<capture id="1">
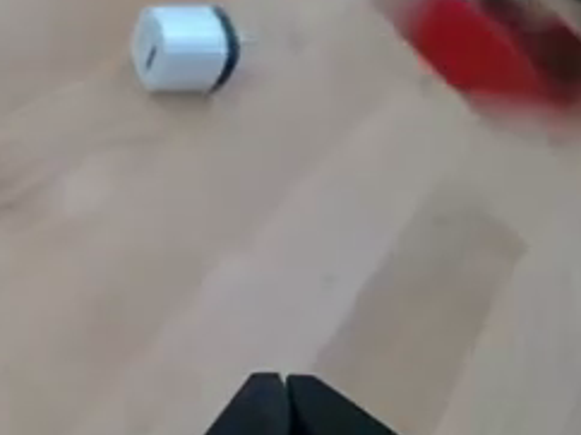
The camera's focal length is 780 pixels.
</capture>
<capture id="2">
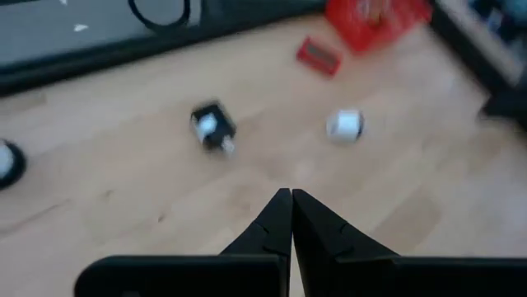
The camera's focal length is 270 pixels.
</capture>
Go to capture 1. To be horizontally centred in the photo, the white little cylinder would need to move right.
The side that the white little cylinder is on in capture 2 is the right.
